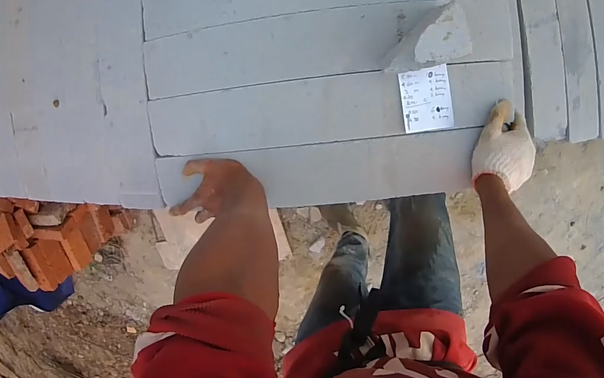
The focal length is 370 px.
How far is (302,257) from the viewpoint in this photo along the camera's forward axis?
1.52 meters

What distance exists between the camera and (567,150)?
1.21 meters

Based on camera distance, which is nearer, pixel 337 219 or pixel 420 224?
pixel 420 224

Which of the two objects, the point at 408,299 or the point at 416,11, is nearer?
the point at 416,11

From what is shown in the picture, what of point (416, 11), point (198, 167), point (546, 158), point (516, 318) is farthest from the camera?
point (546, 158)

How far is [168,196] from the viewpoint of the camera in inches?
24.72

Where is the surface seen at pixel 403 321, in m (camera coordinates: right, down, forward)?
(0.152, 0.212, 0.530)

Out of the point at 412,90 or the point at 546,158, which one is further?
the point at 546,158

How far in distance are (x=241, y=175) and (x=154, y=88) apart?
213mm

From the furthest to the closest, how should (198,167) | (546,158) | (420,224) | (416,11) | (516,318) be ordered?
(546,158) → (420,224) → (198,167) → (416,11) → (516,318)

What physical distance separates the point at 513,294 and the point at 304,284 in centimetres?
133.9

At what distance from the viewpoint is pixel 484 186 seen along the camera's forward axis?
0.48 metres

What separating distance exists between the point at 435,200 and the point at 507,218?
301 mm

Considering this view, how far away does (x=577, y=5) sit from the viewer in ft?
1.90

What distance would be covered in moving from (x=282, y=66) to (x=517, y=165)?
1.290ft

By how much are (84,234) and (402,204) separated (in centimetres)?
135.0

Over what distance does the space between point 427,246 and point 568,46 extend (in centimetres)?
55.9

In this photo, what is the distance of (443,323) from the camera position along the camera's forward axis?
521 millimetres

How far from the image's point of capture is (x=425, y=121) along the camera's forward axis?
51.9cm

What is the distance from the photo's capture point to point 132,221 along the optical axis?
161.3 cm

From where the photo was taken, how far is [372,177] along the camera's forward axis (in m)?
0.56

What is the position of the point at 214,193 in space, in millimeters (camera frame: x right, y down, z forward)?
(-139, 9, 570)

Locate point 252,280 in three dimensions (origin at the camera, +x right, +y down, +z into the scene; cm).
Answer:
(-4.4, 8.1, 31.2)
